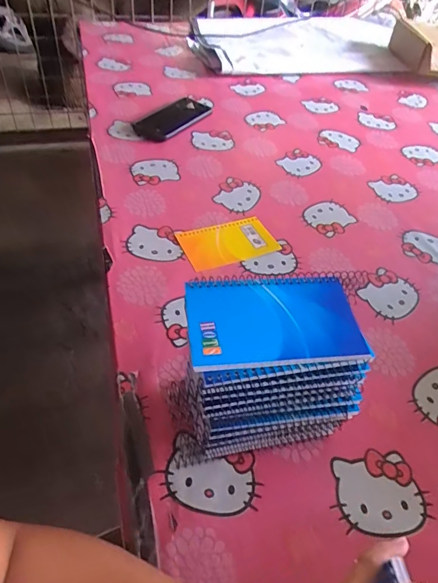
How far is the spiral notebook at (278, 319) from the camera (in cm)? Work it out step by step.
Edge pixels: (187, 329), (354, 317)
Actual size ~ 13.0 cm
Size in the image = sqrt((354 - 187)**2 + (329 - 317)**2) = 167 px
Focal length ~ 440 px
Depth = focal length * actual size / size in the image = 440 * 13.0 / 167 = 34.3 cm
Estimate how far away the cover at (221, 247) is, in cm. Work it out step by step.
Edge pixels: (183, 253), (272, 235)
Actual size ~ 12.7 cm
Size in the image = sqrt((272 - 183)**2 + (253 - 235)**2) = 91 px
Depth = focal length * actual size / size in the image = 440 * 12.7 / 91 = 61.4 cm
